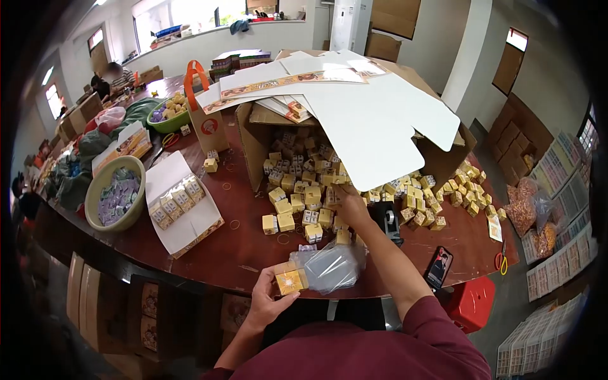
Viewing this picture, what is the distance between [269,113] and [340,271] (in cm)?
42.8

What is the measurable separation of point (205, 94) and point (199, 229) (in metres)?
0.40

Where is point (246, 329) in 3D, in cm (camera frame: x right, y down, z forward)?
(-12.4, 27.6, 30.8)

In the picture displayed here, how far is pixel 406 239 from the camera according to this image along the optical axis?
0.57 meters

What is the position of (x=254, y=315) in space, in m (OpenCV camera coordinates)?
(-0.104, 0.240, 0.314)

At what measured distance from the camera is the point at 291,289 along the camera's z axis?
1.158 ft

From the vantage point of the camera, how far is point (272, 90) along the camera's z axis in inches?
16.86

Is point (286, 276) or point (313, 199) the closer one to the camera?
point (286, 276)

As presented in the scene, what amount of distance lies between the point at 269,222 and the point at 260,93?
0.35m

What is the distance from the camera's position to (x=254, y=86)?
43.0 centimetres

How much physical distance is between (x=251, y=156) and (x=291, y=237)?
0.861 ft

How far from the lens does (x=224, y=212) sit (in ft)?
1.93

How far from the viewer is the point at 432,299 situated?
268 millimetres

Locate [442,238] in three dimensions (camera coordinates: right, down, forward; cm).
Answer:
(48.3, 16.5, 56.0)

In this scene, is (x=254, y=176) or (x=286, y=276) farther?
(x=254, y=176)

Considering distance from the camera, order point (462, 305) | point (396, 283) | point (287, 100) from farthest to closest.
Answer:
1. point (462, 305)
2. point (287, 100)
3. point (396, 283)

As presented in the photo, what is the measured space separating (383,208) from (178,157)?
79.4cm

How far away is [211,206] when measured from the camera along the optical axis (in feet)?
1.88

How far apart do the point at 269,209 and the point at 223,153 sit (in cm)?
33.5

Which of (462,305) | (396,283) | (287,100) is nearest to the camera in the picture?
(396,283)

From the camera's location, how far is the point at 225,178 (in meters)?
0.67

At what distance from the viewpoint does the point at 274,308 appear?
12.37 inches
